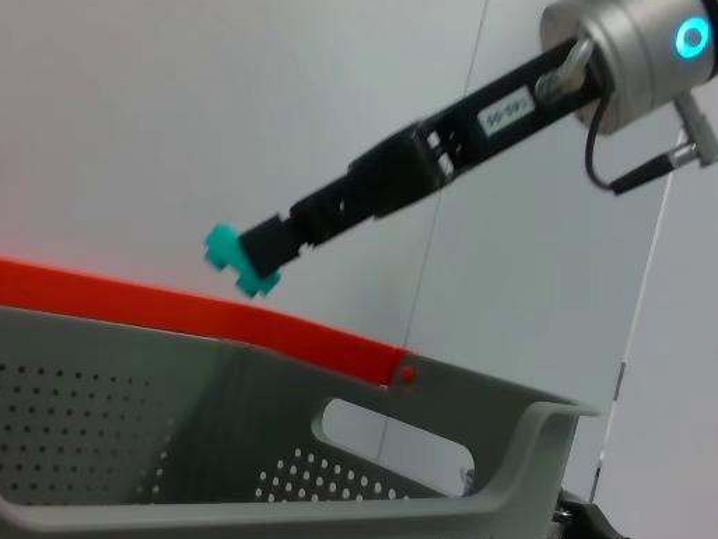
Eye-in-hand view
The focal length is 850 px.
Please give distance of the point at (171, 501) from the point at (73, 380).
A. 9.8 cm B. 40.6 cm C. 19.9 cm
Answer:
A
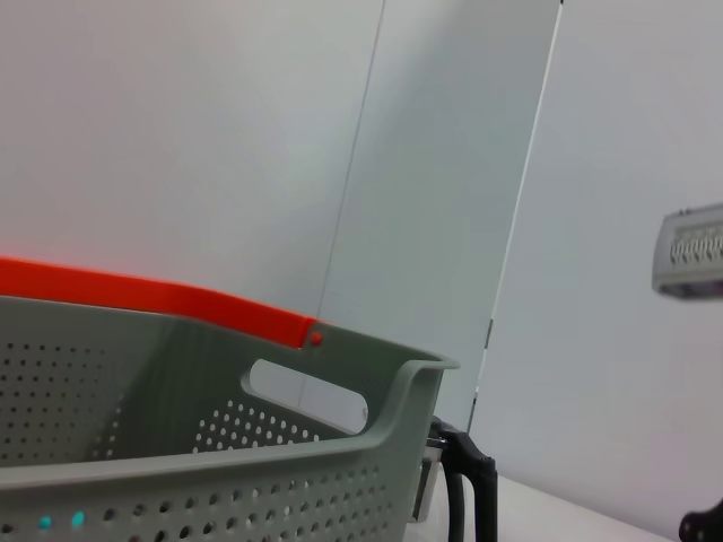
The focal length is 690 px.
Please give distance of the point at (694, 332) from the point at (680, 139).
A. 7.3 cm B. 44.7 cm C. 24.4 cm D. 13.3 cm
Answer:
C
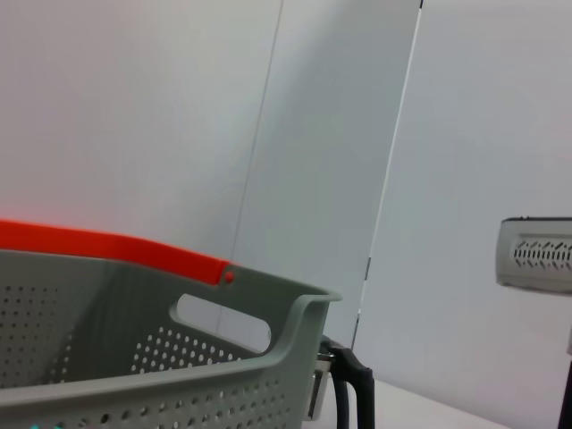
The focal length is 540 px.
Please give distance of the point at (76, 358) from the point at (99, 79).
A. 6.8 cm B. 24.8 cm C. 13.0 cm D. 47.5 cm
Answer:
B
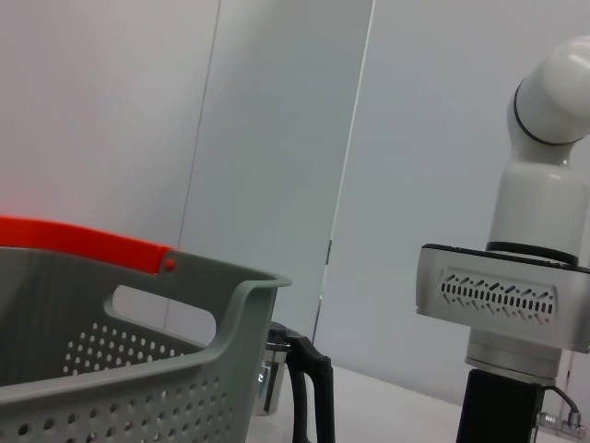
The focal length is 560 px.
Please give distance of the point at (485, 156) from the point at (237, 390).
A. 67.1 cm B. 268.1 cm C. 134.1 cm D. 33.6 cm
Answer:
A
